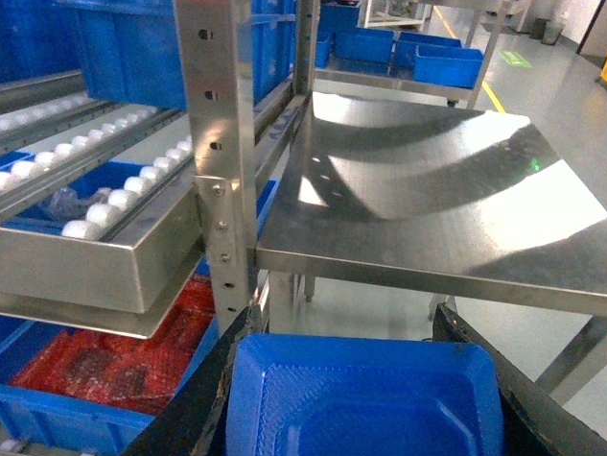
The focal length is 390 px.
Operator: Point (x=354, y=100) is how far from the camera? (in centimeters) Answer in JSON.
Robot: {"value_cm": 97.0}
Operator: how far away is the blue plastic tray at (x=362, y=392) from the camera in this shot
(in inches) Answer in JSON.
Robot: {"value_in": 2.4}
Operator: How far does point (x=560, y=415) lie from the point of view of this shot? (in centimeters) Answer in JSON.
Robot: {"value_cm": 6.1}
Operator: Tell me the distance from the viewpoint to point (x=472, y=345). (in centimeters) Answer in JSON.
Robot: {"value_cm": 6.9}
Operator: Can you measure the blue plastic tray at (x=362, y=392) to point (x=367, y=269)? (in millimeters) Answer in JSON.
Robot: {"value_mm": 441}
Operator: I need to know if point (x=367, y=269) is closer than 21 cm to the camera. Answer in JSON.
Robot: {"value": false}
